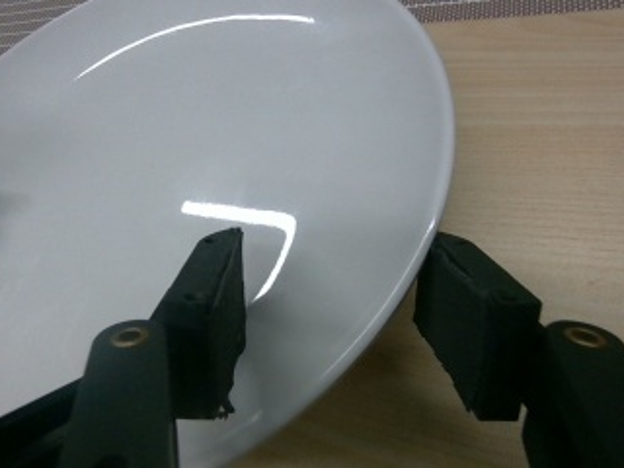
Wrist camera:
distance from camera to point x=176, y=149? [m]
0.158m.
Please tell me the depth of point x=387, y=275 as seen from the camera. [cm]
9.3cm.
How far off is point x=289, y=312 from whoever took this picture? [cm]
9.6cm.
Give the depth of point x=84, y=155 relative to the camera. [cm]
16.4cm.
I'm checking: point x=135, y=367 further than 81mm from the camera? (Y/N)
N.
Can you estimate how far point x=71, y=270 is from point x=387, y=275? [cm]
10.2cm.
